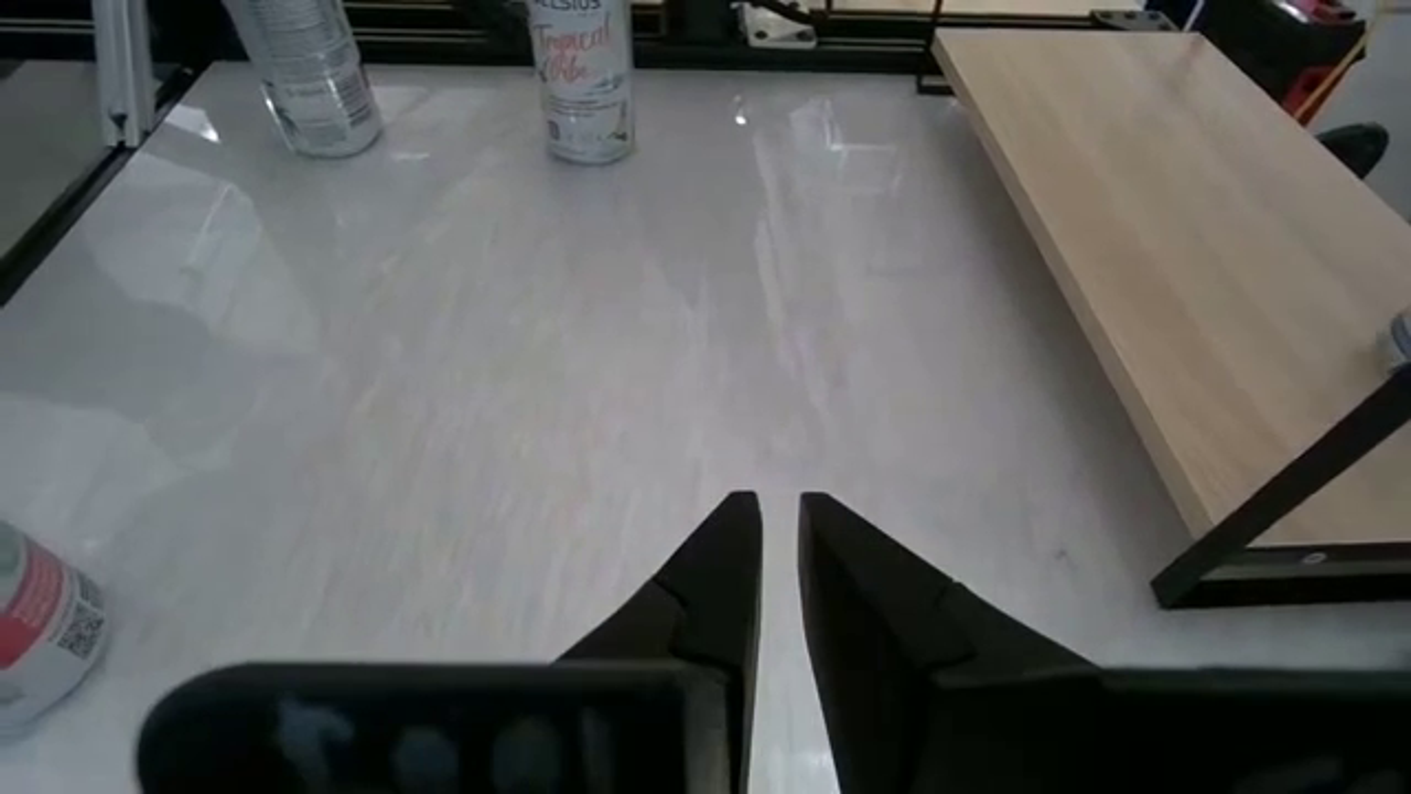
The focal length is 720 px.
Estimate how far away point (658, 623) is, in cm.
6.5
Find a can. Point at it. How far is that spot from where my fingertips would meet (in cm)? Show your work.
Where the fingertips would meet: pixel (785, 523), depth: about 10.9 cm
Can: pixel (596, 65), depth: about 39.6 cm
Ahead = object depth - fingertip depth = 39.6 - 10.9 = 28.7 cm
Right of the fingertips: about -7.7 cm
Down from the fingertips: about -20.6 cm
Distance = sqrt(ahead^2 + right^2 + down^2) = sqrt(28.7^2 + (-7.7)^2 + (-20.6)^2) = 36.2 cm
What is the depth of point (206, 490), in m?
0.288
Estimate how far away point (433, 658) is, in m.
0.249
